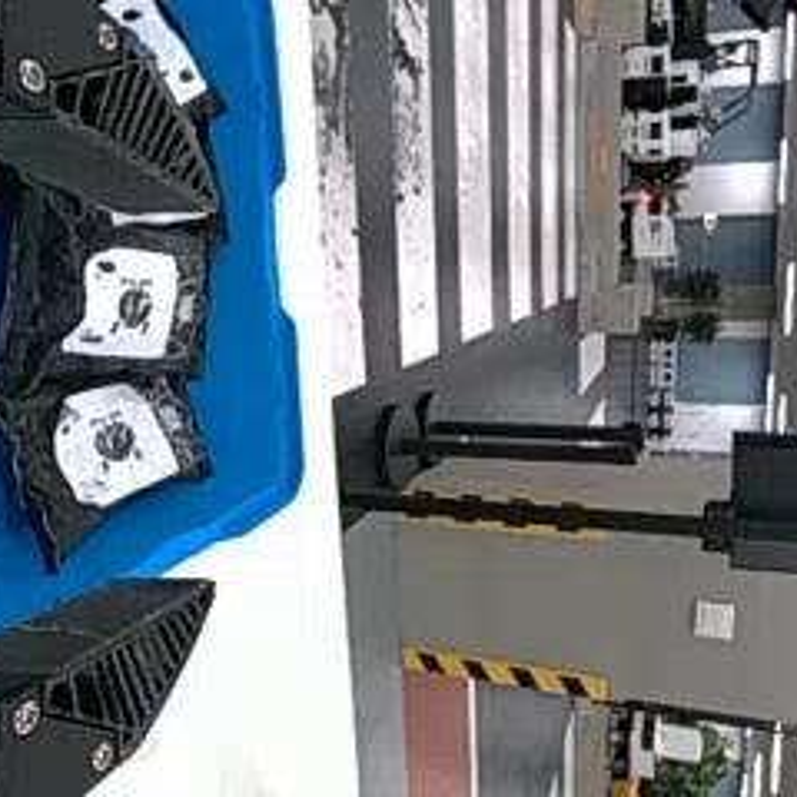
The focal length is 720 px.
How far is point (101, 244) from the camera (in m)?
0.34
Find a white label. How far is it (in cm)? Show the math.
Location: (114, 449)
Endpoints: (84, 394), (133, 492)
Size in pixels = √((133 − 84)² + (492 − 394)²) = 110 px
Actual size ≈ 5.4 cm
Distance = focal length × actual size / size in pixels = 720 × 5.4 / 110 = 35.3 cm
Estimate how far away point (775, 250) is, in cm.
1158.7
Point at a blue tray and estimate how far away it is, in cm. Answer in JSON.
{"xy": [254, 466], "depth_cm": 46.3}
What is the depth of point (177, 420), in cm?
40.4
